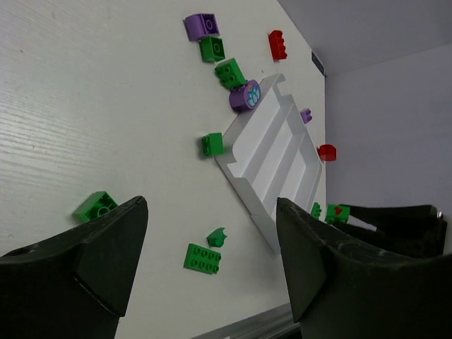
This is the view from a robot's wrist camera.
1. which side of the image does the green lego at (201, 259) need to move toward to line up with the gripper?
right
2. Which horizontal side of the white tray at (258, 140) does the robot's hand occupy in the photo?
left
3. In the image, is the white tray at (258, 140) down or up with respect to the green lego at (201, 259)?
up
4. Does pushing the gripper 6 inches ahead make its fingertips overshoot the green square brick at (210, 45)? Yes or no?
no
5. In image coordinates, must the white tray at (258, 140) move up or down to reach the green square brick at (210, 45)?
up
